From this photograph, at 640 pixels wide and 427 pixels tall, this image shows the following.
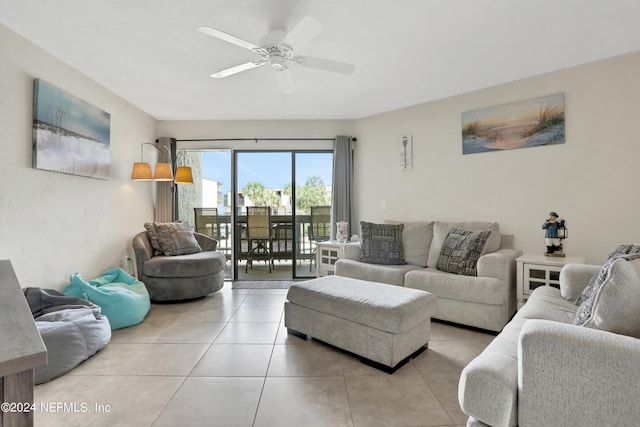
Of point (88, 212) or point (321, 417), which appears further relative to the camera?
point (88, 212)

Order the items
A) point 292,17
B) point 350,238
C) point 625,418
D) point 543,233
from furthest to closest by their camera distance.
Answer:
point 350,238 > point 543,233 > point 292,17 > point 625,418

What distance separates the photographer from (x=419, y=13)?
82.7 inches

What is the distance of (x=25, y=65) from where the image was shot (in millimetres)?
2475

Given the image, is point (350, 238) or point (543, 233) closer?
point (543, 233)

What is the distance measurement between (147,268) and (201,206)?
206 cm

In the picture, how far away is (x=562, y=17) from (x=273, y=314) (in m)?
3.55

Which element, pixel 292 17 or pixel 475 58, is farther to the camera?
pixel 475 58

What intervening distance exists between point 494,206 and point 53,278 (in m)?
4.68

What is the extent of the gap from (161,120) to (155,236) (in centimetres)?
204

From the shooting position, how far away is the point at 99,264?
3400 millimetres

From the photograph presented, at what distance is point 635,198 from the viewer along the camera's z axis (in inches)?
106

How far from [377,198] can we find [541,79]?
7.70 ft

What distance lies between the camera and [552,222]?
111 inches

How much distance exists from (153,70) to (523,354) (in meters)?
3.67

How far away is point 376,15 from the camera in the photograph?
2.13 metres

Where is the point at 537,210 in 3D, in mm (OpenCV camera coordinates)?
(2355, -32, 3172)

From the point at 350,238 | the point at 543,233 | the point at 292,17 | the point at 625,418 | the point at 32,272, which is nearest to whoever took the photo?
the point at 625,418

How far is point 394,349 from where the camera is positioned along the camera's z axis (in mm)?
1955

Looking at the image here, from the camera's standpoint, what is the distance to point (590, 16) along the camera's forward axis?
2160mm

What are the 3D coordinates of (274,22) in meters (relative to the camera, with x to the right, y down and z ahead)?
(-0.34, -1.43, 2.20)

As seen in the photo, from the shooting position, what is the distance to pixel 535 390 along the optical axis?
1061mm

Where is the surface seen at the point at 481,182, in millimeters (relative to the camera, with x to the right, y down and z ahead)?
(1954, -375, 3545)
